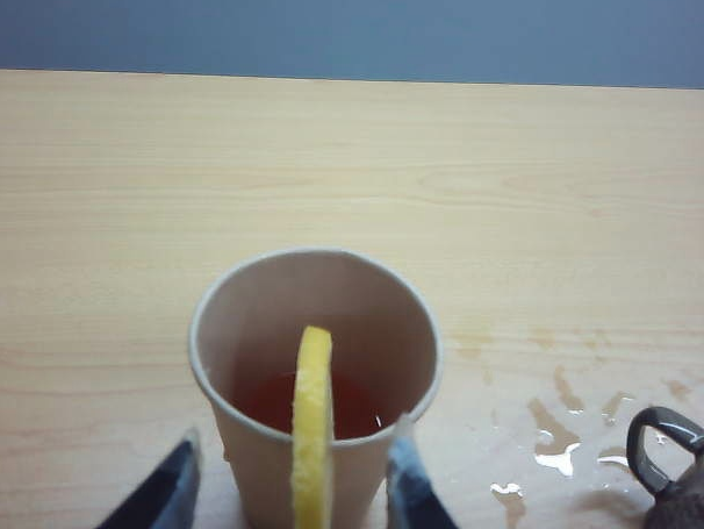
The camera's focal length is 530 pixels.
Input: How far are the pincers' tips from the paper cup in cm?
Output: Approx. 9.4 cm.
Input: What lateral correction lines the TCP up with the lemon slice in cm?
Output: 0.3 cm right.
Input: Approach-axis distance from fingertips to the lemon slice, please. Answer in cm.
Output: Approx. 1.6 cm.
